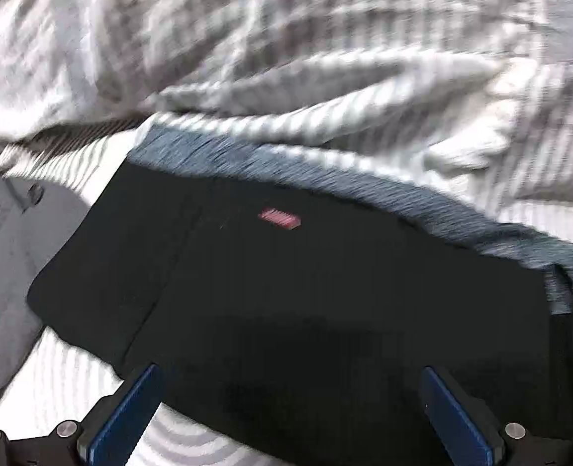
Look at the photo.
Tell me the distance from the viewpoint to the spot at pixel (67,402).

0.176 m

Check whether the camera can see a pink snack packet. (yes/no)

no

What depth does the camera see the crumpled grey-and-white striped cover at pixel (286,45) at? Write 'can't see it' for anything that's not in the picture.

0.207 m

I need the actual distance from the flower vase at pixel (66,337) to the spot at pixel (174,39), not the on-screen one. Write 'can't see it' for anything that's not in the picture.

can't see it

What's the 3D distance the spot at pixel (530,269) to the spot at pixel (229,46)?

0.287 m

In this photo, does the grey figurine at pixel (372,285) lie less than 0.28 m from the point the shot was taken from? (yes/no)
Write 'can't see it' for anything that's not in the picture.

can't see it

